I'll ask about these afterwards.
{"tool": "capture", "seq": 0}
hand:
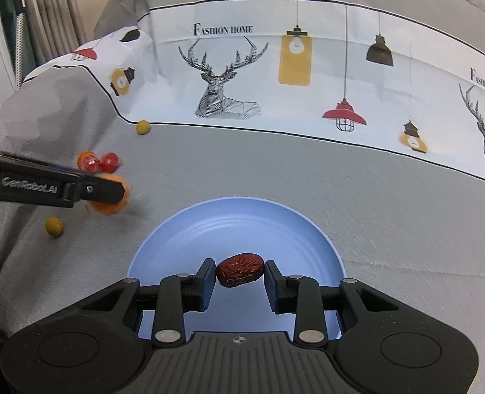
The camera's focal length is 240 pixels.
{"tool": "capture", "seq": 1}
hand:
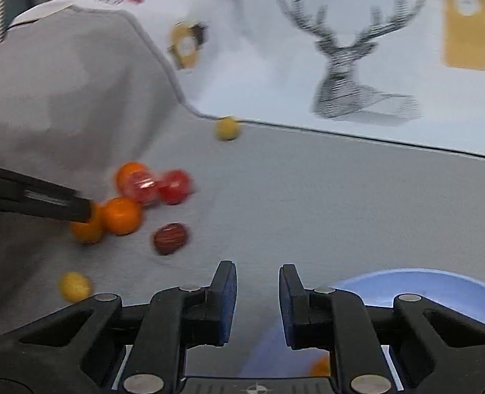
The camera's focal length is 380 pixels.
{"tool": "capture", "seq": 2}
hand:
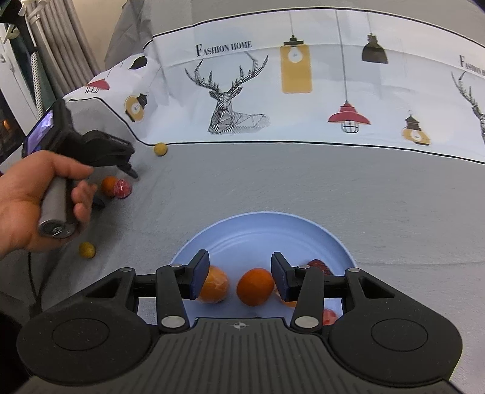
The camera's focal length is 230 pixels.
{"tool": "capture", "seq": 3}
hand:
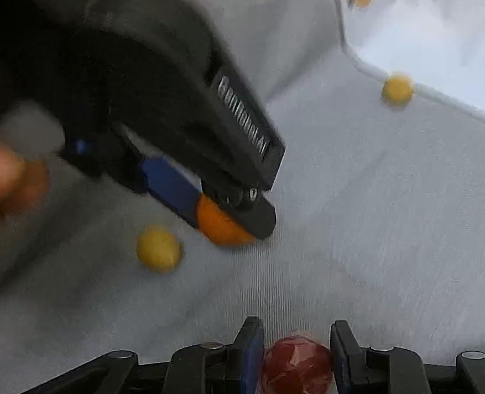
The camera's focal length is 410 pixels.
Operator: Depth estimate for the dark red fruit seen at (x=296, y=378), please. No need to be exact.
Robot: 118 mm
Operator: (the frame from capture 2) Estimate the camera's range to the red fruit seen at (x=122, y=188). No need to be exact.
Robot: 344 mm
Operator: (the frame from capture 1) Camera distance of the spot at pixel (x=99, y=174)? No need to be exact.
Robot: 383 mm
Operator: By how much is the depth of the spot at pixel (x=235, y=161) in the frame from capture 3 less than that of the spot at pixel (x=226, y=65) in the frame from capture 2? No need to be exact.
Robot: 301 mm
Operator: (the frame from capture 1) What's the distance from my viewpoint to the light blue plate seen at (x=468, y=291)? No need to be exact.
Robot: 212 mm
